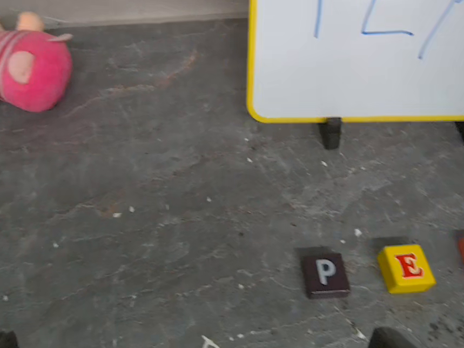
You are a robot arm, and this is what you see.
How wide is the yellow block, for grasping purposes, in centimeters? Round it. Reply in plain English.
roughly 3 centimetres
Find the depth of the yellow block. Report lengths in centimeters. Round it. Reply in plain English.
28 centimetres or so.
